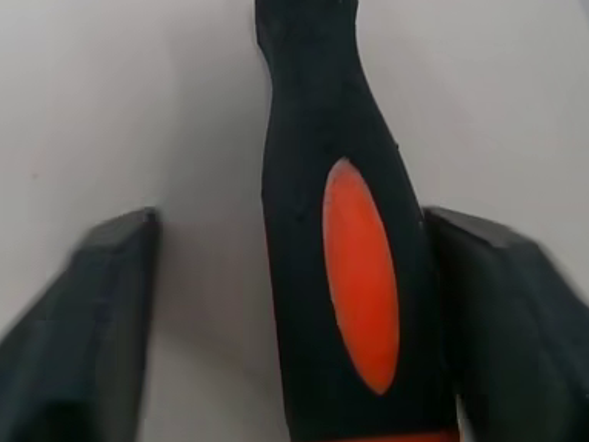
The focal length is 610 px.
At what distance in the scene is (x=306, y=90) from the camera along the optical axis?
9.1cm

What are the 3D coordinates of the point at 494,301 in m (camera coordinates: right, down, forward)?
(0.026, 0.010, 0.083)

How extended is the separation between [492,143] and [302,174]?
0.041 meters

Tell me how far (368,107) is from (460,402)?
1.80 inches

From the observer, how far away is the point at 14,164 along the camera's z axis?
0.102 meters

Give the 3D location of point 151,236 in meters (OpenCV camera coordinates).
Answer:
(-0.022, 0.002, 0.094)

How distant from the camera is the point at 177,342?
3.69 inches

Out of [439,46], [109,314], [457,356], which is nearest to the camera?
[109,314]

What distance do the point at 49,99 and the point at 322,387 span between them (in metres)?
0.070

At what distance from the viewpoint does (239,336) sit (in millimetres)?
95

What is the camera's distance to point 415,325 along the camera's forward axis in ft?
0.259

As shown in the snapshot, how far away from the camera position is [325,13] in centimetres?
9.7

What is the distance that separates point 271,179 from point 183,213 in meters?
0.021

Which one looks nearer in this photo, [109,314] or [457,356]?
[109,314]

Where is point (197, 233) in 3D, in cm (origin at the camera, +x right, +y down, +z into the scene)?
(-1.6, 0.2, 10.0)

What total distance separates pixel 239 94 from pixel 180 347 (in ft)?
0.150

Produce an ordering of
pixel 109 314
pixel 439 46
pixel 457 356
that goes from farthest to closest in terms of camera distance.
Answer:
pixel 439 46 → pixel 457 356 → pixel 109 314

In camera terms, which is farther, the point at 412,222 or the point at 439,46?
the point at 439,46

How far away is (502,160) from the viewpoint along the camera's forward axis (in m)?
0.108

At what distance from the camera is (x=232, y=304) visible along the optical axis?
0.317 ft

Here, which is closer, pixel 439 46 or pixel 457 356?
pixel 457 356

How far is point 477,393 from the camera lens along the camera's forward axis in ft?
0.286

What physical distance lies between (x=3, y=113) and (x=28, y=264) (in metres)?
0.029
